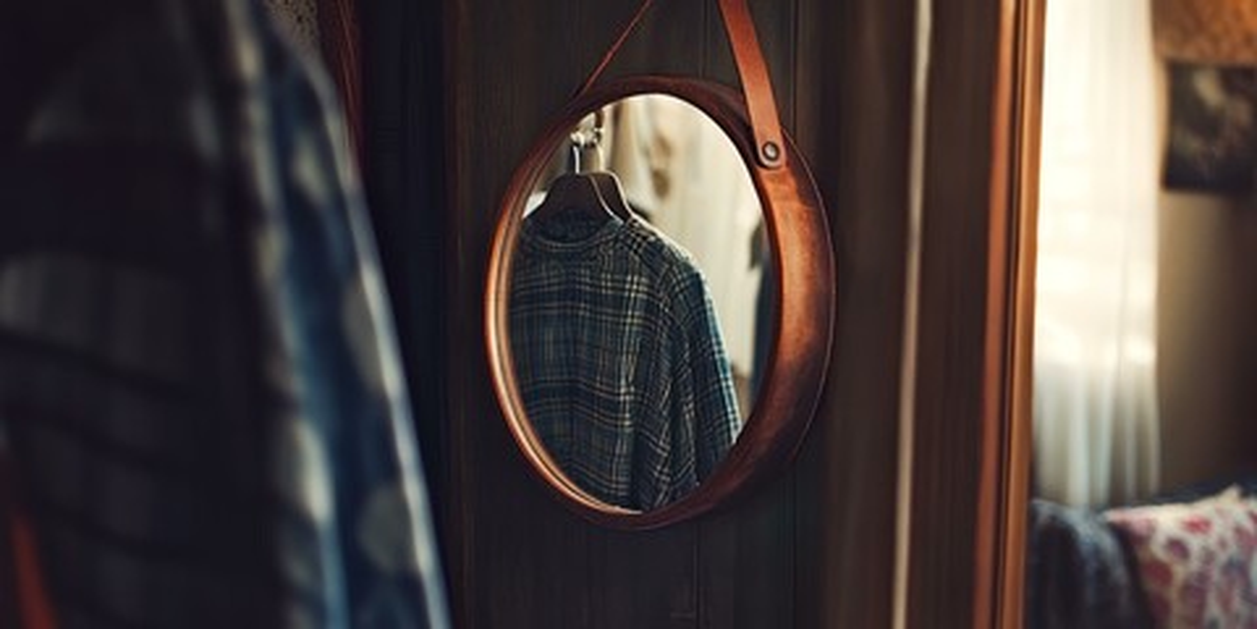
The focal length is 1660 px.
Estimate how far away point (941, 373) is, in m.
1.51
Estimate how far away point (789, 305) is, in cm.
158.8
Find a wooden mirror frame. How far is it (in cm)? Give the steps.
Pixel: (789, 307)
Endpoints: (690, 82), (695, 512)
Size in the image = sqrt((695 - 690)^2 + (512 - 82)^2) = 430 px
Actual size: about 41.4 cm
Distance = focal length * actual size / size in the image = 1660 * 41.4 / 430 = 159.8 cm
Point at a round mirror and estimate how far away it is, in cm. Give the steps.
Pixel: (658, 305)
Endpoints: (653, 525), (663, 79)
Size in the image = sqrt((663 - 653)^2 + (525 - 79)^2) = 446 px
Actual size: about 45.7 cm
Distance = focal length * actual size / size in the image = 1660 * 45.7 / 446 = 170.1 cm
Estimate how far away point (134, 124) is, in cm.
116.6
